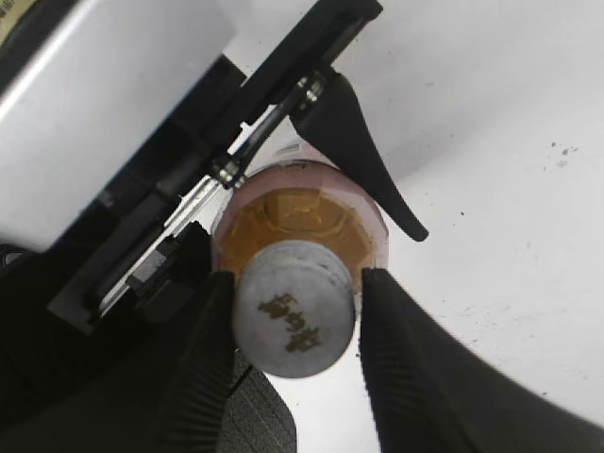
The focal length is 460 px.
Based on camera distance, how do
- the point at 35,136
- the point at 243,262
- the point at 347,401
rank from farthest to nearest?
the point at 347,401
the point at 243,262
the point at 35,136

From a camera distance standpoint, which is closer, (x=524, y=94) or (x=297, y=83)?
(x=297, y=83)

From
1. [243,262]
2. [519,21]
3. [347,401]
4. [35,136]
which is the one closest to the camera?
[35,136]

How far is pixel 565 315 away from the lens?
32.3cm

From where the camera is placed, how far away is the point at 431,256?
12.58 inches

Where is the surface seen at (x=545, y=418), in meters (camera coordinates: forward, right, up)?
(0.061, 0.032, -0.027)

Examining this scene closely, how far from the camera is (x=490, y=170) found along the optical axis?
308 millimetres

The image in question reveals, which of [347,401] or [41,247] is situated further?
[347,401]

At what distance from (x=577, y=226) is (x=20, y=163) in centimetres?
32.9

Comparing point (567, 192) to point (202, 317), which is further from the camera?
point (567, 192)

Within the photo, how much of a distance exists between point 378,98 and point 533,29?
103 mm

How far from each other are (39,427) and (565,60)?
33.1 cm

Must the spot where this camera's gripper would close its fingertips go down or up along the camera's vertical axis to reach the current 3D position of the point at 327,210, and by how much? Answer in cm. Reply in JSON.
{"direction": "up", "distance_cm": 2.5}

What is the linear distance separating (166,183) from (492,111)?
9.54 inches

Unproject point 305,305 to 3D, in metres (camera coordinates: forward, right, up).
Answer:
(0.105, 0.000, -0.022)

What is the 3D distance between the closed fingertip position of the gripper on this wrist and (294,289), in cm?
1.9

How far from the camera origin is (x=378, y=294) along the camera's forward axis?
10.1cm

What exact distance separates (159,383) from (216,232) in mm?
82

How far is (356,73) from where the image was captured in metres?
0.299

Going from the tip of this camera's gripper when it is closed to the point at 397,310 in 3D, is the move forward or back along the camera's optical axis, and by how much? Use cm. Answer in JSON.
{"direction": "back", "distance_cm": 2.7}

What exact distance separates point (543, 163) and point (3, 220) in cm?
30.9

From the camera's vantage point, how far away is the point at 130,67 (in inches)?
2.93

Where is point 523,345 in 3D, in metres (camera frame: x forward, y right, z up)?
(0.328, 0.154, -0.096)

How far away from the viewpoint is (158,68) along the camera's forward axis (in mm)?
76

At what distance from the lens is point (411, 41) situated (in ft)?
0.968

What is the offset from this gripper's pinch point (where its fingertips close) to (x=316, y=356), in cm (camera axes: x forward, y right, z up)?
(-1.4, 0.4, -0.9)

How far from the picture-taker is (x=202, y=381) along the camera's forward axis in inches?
3.37
